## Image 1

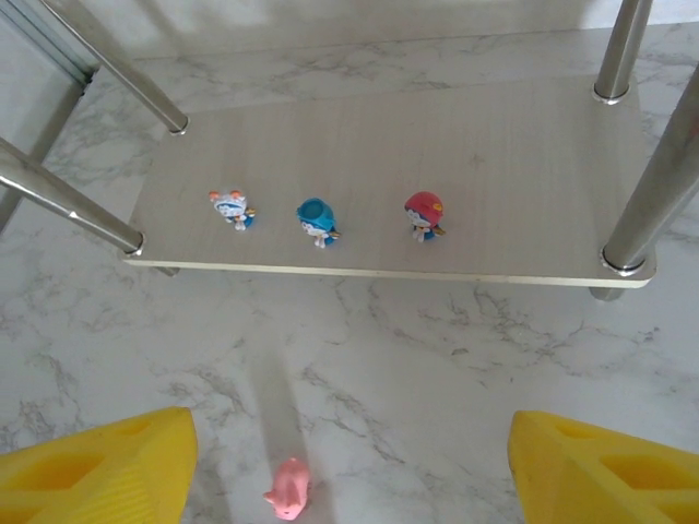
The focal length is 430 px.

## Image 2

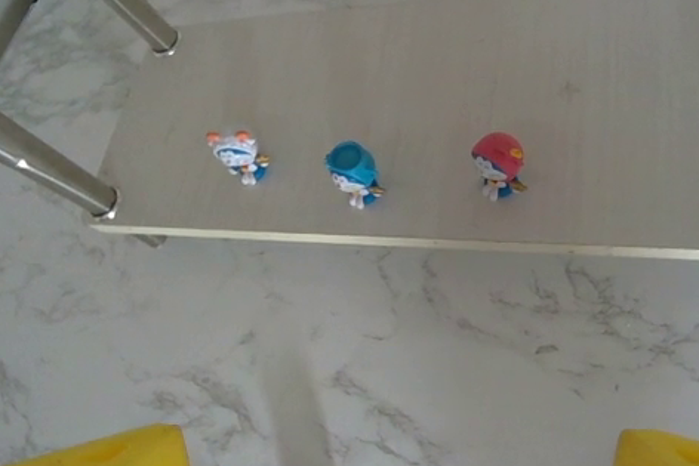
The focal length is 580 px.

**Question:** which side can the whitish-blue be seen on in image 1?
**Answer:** Left.

